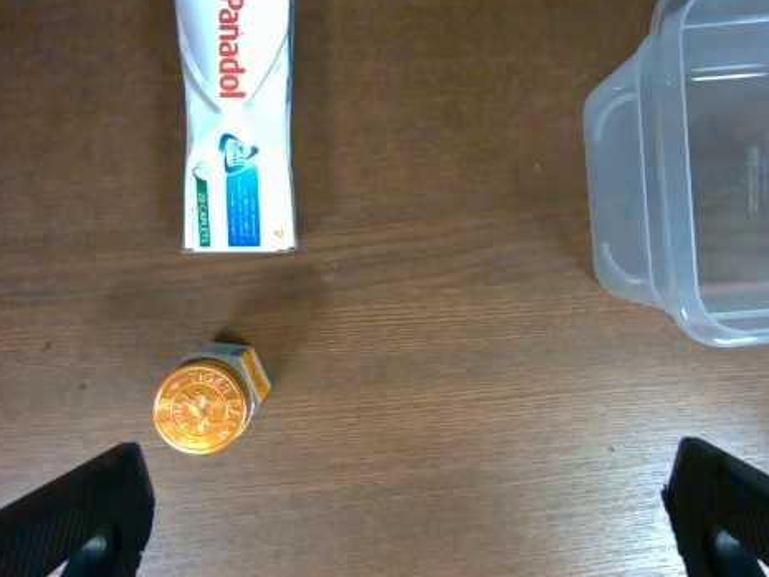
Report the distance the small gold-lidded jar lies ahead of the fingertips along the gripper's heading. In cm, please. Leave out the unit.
10.8
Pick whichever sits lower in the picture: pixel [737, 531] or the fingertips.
pixel [737, 531]
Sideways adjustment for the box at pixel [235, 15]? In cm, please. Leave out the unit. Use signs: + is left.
7.9
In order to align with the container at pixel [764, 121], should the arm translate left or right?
right
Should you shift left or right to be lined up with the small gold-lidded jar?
left
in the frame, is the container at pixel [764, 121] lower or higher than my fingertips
higher
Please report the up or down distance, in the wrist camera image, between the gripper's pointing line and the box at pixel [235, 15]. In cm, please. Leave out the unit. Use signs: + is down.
-7.4
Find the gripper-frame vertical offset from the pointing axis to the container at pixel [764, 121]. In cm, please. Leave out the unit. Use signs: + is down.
-2.2
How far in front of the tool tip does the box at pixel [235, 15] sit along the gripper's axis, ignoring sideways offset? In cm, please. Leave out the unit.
19.3
